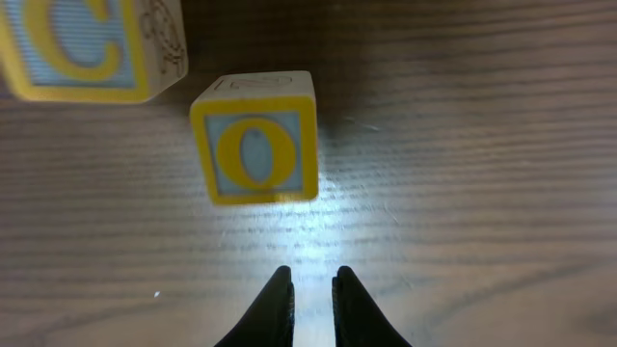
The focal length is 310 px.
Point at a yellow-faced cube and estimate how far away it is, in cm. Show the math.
Position in the image: (254, 112)
Endpoints: (197, 141), (315, 134)
Size in the image = √((315 - 197)² + (141 - 134)²) = 118 px
Real size ≈ 2.9 cm
Depth = focal length × real size / size in the image = 310 × 2.9 / 118 = 7.6 cm
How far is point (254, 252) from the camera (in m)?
0.132
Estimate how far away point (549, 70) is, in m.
0.102
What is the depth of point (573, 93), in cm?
10.6
